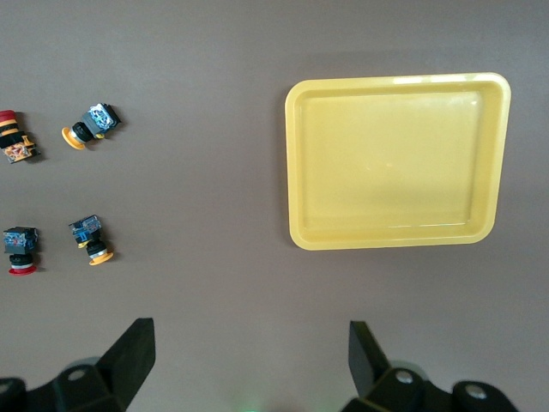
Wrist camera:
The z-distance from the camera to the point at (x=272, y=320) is 0.61 m.
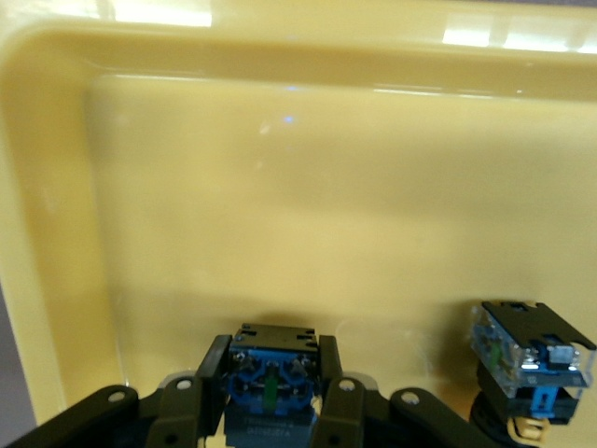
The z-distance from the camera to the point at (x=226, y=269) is 0.16 m.
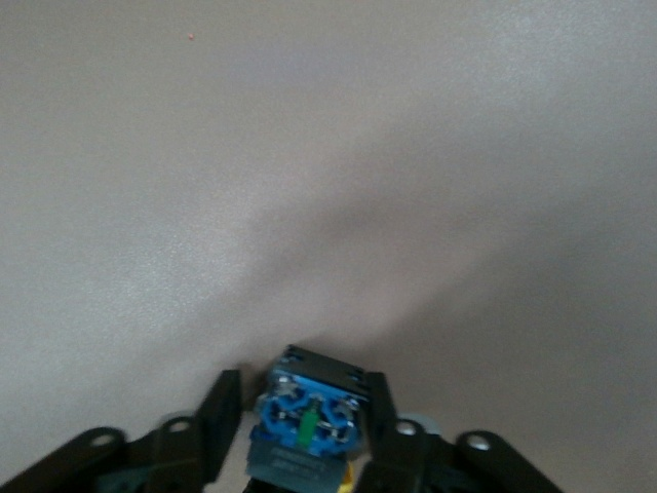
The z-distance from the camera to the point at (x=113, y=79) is 0.16 m.
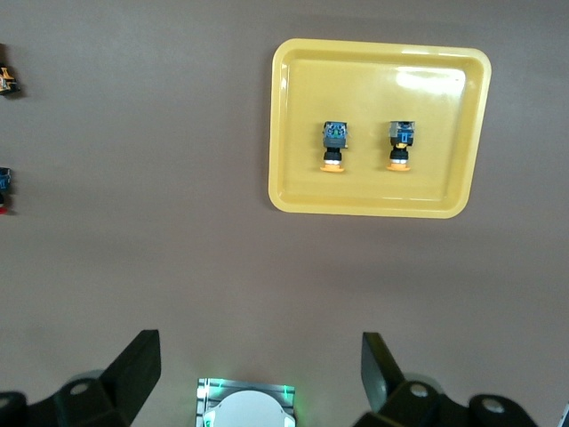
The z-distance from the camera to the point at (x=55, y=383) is 0.69 m.
